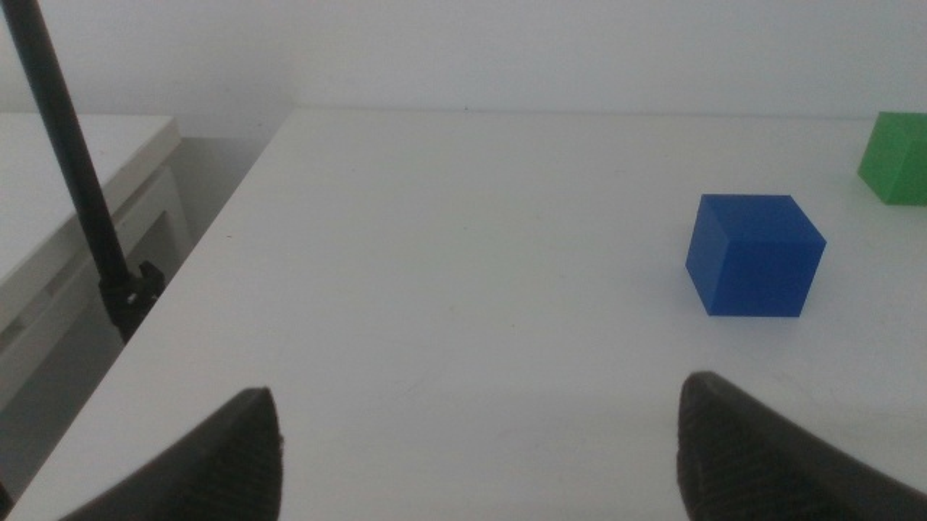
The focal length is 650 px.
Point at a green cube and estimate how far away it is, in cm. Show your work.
Location: (892, 167)
Edges: (892, 113), (892, 203)
Size in pixels = 203 − 113 = 90 px
Physical size ≈ 6.5 cm
Distance = focal length × physical size / size in pixels = 650 × 6.5 / 90 = 46.9 cm
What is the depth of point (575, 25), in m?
0.573
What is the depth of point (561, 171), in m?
0.519
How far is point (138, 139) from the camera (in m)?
0.571
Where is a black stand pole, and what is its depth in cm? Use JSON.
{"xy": [131, 294], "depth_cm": 46.1}
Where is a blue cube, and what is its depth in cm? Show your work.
Location: (758, 240)
Edges: (688, 254), (820, 257)
Size in pixels = √((820 − 688)² + (257 − 254)²) = 132 px
Physical size ≈ 7.2 cm
Distance = focal length × physical size / size in pixels = 650 × 7.2 / 132 = 35.5 cm
